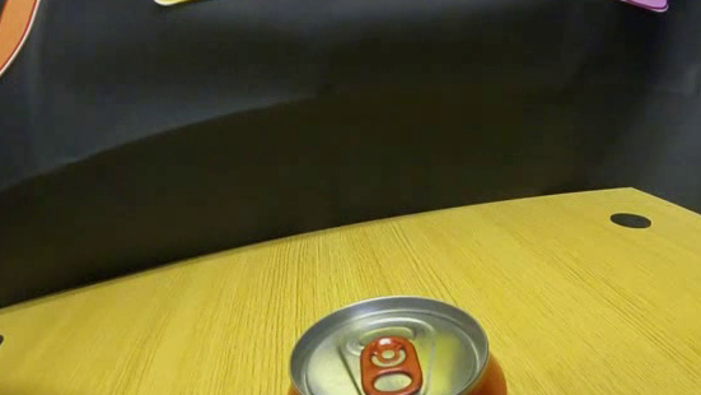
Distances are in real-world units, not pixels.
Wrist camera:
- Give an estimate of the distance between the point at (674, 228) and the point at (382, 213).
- 364 millimetres
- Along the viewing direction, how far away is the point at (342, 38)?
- 425 millimetres
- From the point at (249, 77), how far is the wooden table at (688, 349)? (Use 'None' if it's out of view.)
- 478 millimetres
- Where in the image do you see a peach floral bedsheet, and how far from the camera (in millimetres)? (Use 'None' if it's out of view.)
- None
